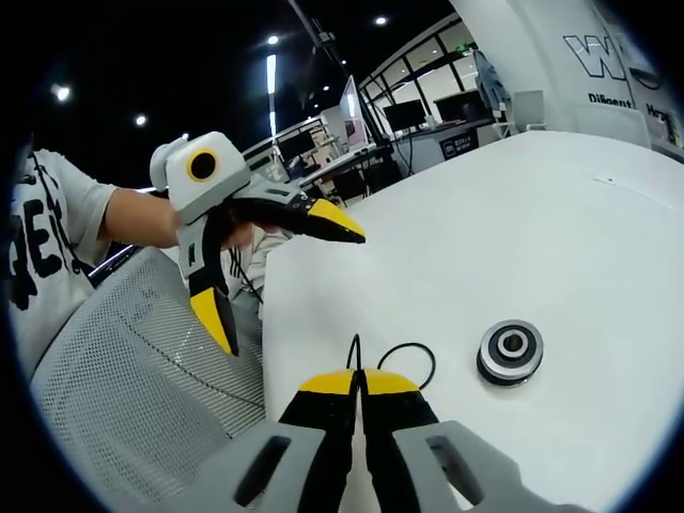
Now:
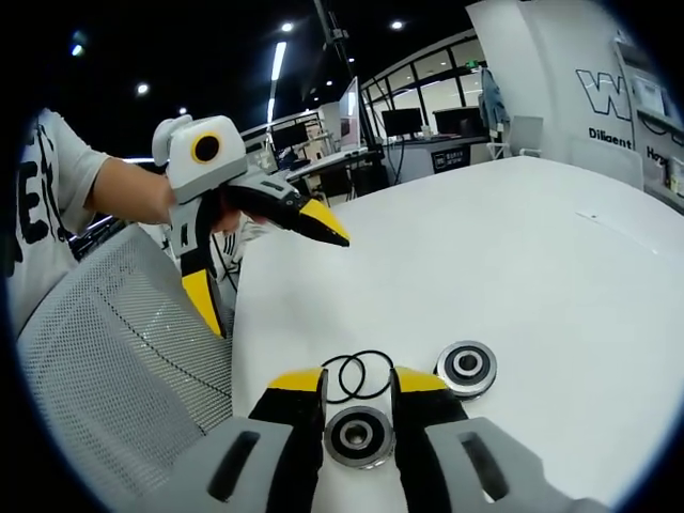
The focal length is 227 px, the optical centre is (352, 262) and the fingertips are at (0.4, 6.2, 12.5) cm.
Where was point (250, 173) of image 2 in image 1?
[253, 184]
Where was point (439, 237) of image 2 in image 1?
[461, 221]
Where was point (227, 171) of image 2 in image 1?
[228, 185]
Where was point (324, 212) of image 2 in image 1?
[335, 211]
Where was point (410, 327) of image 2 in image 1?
[446, 313]
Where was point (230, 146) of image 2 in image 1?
[226, 160]
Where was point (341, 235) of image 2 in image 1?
[355, 232]
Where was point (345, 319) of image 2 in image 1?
[376, 314]
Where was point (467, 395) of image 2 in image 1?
[513, 378]
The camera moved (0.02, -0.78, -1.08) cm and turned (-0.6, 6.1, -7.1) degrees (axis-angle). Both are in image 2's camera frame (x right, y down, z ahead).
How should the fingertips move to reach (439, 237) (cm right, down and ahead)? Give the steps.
In image 1: (461, 221)
Lens distortion: small
With the camera's turn undone = (461, 221) rotated by (0.6, -6.1, 7.1) degrees = (437, 232)
Shift in y = 232 - 237 = -5 px, too small to triangulate
Depth by eye ~ 30.5 cm
Right of the camera ~ 12.4 cm
Down from the camera ~ -3.6 cm
Offset = (right, down, depth) - fingertips = (12.4, -3.6, 30.5) - (0.4, 6.2, 12.5) = (12.0, -9.8, 18.0) cm
Would the fingertips close on that exact spot? no
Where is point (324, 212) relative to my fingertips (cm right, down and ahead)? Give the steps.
In image 1: (335, 211)
Lens distortion: small
With the camera's turn undone = (335, 211) rotated by (0.6, -6.1, 7.1) degrees = (317, 205)
Shift in x = 317 - 324 = -7 px, too small to triangulate
Depth by eye ~ 18.0 cm
Right of the camera ~ -2.3 cm
Down from the camera ~ -4.1 cm
Offset = (right, down, depth) - fingertips = (-2.3, -4.1, 18.0) - (0.4, 6.2, 12.5) = (-2.7, -10.3, 5.5) cm
Would the fingertips close on that exact spot? no
